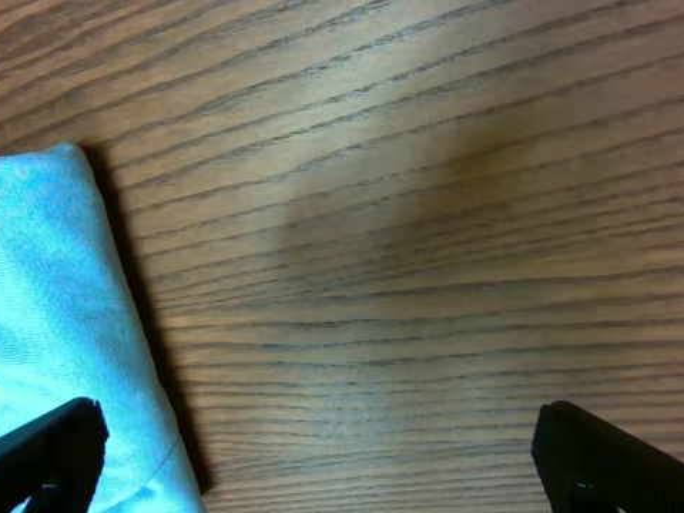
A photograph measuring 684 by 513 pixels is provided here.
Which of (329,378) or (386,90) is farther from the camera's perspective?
(329,378)

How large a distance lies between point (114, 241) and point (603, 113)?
17.2 centimetres

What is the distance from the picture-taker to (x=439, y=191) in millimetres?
158

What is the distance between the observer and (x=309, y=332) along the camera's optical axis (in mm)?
180

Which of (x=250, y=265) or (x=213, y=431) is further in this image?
(x=213, y=431)

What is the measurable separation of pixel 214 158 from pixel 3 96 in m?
0.087

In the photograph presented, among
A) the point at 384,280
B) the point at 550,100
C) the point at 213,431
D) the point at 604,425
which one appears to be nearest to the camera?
the point at 604,425

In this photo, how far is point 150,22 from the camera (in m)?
0.153

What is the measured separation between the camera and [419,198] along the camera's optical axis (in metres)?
0.159

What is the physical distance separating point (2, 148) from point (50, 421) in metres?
0.148

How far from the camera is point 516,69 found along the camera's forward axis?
144 mm

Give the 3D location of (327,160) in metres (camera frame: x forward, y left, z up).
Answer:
(0.160, 0.005, 0.033)

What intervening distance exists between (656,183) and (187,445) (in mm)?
208

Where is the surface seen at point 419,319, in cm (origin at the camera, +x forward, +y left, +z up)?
(17.3, -2.8, -2.3)

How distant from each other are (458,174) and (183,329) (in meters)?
0.123

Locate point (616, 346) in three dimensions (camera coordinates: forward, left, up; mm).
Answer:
(166, -96, -32)

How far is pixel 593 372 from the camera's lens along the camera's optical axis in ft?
0.557

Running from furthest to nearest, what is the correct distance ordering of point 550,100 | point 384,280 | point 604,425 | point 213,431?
point 213,431
point 384,280
point 550,100
point 604,425

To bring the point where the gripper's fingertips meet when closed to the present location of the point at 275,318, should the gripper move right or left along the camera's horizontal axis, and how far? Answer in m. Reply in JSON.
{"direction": "left", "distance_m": 0.021}

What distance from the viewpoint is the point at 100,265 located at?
162 mm

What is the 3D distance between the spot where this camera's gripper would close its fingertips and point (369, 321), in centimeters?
8.3

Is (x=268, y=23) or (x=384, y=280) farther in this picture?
(x=384, y=280)

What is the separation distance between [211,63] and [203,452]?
164 mm

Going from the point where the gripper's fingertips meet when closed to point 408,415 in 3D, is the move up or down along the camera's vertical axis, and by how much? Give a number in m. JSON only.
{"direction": "down", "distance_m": 0.029}

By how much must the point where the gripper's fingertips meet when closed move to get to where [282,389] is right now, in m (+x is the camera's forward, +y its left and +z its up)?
(0.095, 0.020, -0.021)

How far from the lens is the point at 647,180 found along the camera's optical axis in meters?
0.148

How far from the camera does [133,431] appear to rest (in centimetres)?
17.4
